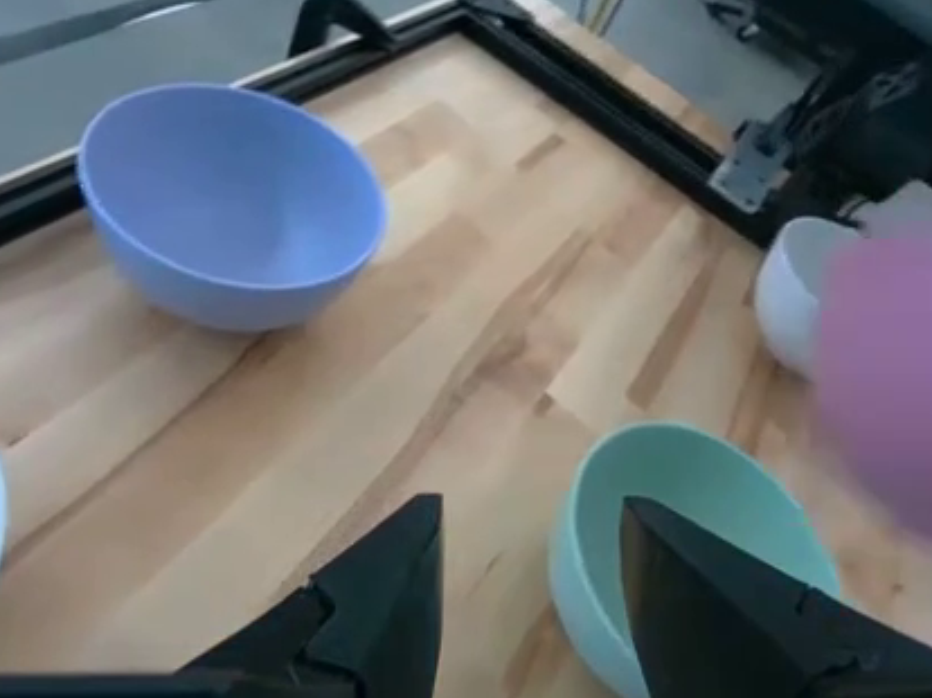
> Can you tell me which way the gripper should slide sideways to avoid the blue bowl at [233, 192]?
right
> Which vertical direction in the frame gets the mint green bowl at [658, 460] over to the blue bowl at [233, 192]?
up
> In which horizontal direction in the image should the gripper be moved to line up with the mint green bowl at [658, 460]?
right
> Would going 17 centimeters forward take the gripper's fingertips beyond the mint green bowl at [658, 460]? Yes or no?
no
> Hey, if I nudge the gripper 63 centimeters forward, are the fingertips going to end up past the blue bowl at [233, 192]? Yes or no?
yes
